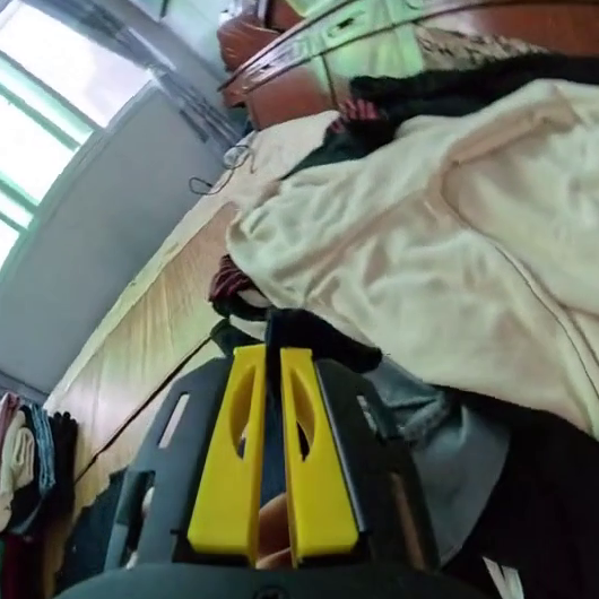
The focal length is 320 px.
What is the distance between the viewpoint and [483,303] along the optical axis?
22.0cm

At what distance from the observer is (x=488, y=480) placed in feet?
0.584

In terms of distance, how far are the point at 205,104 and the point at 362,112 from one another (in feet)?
5.083

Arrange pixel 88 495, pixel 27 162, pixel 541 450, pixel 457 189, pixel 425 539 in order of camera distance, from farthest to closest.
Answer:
pixel 27 162, pixel 88 495, pixel 457 189, pixel 541 450, pixel 425 539

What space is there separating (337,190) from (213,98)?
167.6cm

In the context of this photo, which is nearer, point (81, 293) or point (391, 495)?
point (391, 495)

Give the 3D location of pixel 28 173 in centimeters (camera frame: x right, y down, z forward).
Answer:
(-153.9, -83.0, 138.7)

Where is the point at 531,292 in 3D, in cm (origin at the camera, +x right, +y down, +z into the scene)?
(16.5, -1.3, 19.4)

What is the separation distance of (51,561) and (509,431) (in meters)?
0.995

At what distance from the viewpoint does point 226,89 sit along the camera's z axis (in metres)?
1.246

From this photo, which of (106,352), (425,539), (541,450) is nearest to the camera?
(425,539)

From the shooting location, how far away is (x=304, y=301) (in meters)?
0.354

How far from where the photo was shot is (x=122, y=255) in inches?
67.07

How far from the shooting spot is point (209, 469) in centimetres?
6.5

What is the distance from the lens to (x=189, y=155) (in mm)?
1664

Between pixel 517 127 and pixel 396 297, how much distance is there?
0.203 meters

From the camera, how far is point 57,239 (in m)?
1.513

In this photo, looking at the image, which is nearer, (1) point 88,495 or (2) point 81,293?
(1) point 88,495

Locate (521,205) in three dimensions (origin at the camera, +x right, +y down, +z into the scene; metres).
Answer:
(0.180, -0.084, 0.222)

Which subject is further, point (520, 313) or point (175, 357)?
point (175, 357)

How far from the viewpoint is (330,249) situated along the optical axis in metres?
0.331

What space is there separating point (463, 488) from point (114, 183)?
195.5cm

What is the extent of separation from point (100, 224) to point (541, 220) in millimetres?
1950
